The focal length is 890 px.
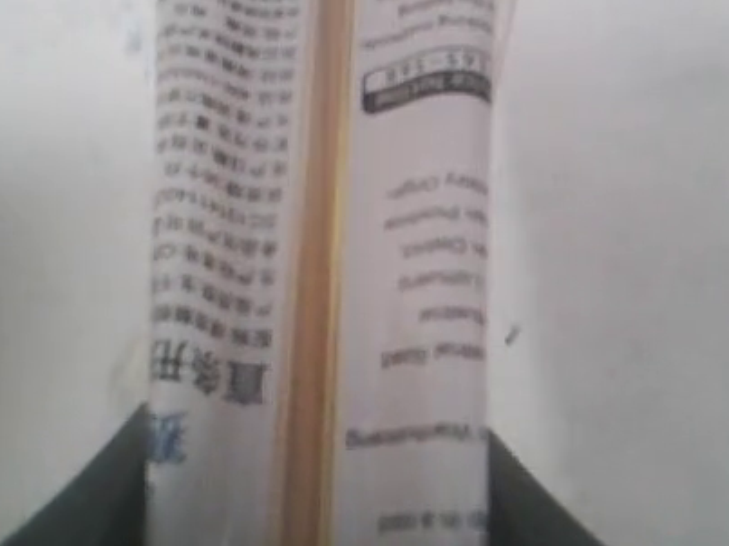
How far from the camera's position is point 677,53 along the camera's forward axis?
0.324m

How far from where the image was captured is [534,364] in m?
0.285

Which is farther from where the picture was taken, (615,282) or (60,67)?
(60,67)

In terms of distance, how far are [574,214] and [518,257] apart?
0.081 feet

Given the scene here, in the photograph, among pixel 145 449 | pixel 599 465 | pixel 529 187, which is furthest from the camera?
pixel 529 187

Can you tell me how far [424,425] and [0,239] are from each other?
0.848ft

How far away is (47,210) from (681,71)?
0.231 m

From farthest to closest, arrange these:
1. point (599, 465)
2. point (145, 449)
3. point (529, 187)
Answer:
1. point (529, 187)
2. point (599, 465)
3. point (145, 449)

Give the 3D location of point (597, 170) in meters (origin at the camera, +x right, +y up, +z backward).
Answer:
(0.079, 0.035, -0.309)

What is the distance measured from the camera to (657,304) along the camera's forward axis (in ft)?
0.954

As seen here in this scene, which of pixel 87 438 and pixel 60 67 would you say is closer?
pixel 87 438

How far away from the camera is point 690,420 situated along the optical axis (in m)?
0.277

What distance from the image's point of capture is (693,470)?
271 mm

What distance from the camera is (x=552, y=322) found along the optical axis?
0.290m

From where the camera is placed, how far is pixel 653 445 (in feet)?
0.901

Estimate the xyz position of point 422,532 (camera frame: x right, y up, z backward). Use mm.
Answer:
(6, -27, -95)

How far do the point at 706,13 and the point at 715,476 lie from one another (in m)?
0.166

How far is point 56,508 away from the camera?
8.7cm

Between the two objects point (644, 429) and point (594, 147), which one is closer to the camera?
point (644, 429)

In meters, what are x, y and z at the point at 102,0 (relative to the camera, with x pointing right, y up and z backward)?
(-0.105, 0.109, -0.350)

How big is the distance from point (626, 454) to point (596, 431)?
0.011 m

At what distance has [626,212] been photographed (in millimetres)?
303

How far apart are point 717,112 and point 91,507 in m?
0.282
